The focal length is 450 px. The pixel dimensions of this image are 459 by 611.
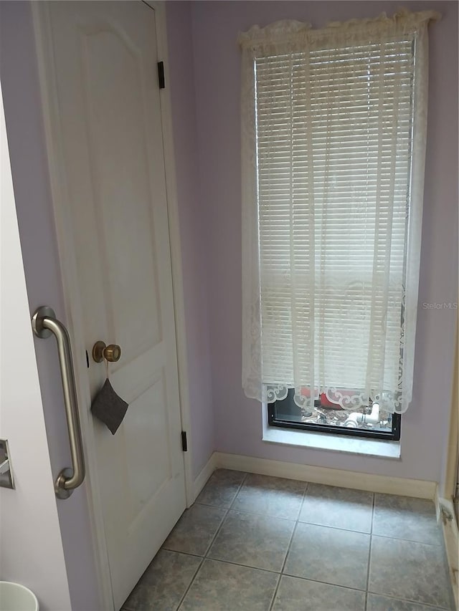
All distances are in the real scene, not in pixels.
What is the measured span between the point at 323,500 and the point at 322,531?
0.21 m

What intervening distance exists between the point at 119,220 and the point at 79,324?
0.40 m

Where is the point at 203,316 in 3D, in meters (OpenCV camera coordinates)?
(-0.13, 0.05, 2.24)

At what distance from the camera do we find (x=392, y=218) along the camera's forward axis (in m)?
1.84

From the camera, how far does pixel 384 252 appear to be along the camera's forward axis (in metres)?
1.87

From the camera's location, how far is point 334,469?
225 centimetres

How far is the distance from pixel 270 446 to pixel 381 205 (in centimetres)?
130

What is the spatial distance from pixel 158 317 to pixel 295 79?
3.70ft

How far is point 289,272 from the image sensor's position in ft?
6.71

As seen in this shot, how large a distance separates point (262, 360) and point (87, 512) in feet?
3.45

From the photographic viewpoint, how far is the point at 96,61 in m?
1.40

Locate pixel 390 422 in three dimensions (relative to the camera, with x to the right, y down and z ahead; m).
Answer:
(0.81, 0.59, 2.28)

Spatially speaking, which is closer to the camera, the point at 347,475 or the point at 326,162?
the point at 326,162

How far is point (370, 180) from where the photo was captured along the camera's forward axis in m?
1.85

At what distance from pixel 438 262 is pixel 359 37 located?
946 millimetres

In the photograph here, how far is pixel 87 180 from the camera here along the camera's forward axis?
1357 millimetres

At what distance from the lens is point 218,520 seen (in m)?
2.04

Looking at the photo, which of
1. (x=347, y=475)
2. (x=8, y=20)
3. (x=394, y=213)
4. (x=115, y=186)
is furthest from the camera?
(x=347, y=475)

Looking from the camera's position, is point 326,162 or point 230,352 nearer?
point 326,162

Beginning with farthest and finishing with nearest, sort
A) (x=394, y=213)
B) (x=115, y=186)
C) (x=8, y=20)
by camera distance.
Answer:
(x=394, y=213) > (x=115, y=186) > (x=8, y=20)

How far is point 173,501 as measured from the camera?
6.51 feet

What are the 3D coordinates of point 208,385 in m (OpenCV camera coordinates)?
(-0.11, 0.41, 2.34)

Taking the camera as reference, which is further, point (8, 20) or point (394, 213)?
point (394, 213)
